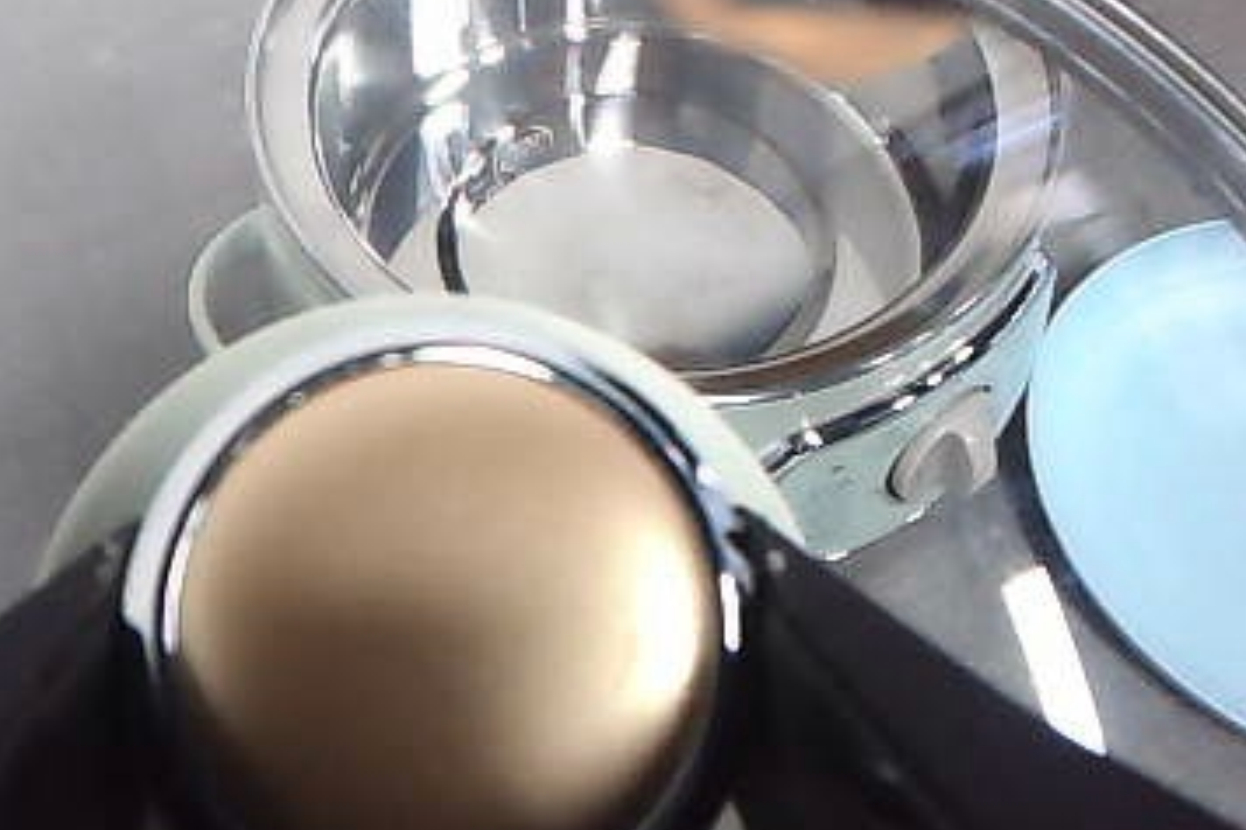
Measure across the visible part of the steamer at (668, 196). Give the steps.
Real size ~ 24.5 cm
Edges: (252, 52), (1042, 325)
Size in pixels = sqrt((1042 - 252)**2 + (325 - 52)**2) = 836 px
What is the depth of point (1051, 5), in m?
0.199
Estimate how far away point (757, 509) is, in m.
0.117
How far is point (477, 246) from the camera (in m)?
0.521
